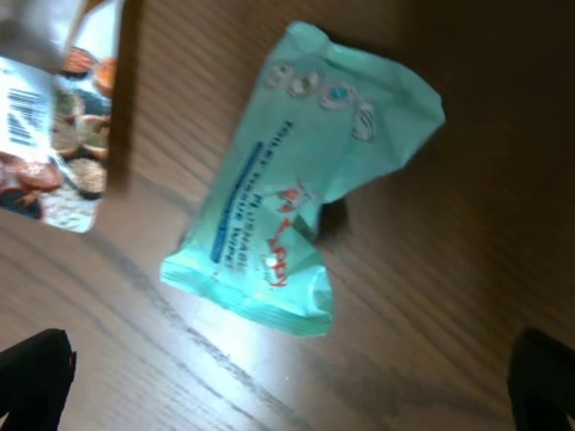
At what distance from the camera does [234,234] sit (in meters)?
0.14

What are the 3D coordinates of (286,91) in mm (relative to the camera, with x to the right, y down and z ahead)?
(0, -47, 146)

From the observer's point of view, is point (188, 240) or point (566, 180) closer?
point (188, 240)

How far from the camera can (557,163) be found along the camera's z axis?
0.603 feet

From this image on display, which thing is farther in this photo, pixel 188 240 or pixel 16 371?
pixel 188 240

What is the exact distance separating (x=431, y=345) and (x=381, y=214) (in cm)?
7.2

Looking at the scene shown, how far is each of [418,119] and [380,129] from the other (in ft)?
0.04

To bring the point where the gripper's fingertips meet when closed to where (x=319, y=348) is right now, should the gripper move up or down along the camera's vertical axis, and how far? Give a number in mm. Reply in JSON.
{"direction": "down", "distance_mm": 36}

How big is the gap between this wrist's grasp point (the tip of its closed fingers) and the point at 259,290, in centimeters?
5.2

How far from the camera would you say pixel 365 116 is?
5.32 inches

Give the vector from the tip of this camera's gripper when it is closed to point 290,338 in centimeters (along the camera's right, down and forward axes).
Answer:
(1.0, 3.0, 10.9)

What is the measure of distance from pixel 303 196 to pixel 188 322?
0.11 m

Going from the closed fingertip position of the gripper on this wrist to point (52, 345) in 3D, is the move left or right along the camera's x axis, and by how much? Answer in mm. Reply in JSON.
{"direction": "left", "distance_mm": 47}

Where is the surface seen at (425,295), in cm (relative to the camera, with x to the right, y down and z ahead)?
(6.8, 3.9, 19.7)

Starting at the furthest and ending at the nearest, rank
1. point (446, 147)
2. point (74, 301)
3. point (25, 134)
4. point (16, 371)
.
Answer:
1. point (74, 301)
2. point (446, 147)
3. point (25, 134)
4. point (16, 371)

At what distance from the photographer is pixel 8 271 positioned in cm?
20.3

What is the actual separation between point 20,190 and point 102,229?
43mm

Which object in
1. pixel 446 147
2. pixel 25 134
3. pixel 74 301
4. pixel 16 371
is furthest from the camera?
pixel 74 301

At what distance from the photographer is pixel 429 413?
20.8 centimetres

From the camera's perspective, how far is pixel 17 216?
7.75 inches

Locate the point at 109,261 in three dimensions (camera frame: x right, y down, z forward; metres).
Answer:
(-0.094, 0.024, 0.199)

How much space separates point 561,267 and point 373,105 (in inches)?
5.13

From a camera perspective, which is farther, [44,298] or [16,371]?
[44,298]

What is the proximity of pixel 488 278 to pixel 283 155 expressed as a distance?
125mm

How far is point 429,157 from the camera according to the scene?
0.18m

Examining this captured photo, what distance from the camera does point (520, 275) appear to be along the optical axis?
19.4 centimetres

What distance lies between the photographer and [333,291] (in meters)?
0.20
